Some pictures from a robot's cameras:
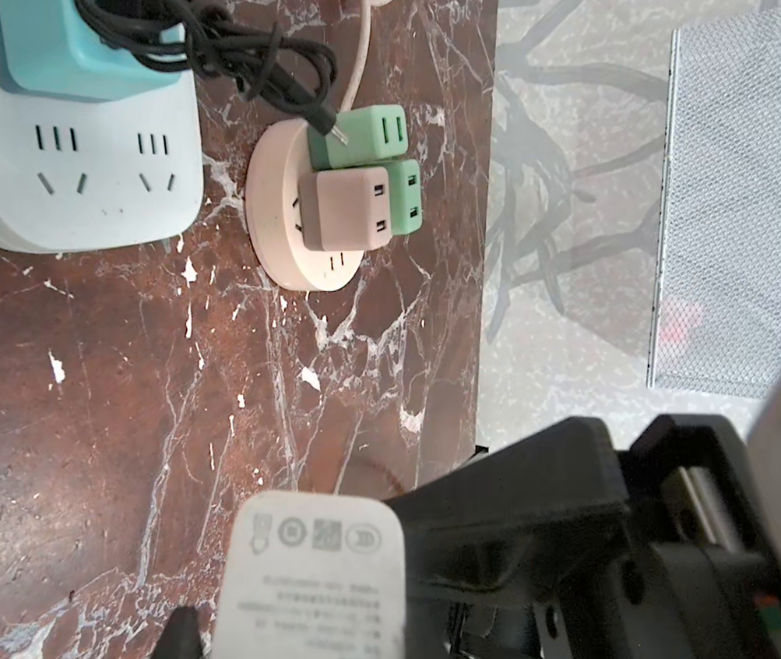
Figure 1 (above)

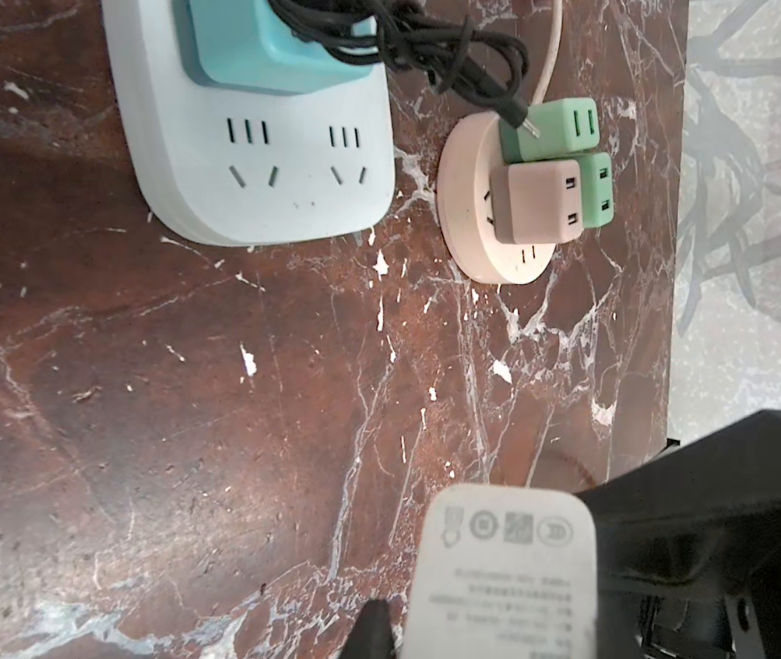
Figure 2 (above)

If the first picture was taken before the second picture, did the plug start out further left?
yes
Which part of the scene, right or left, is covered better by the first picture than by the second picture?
right
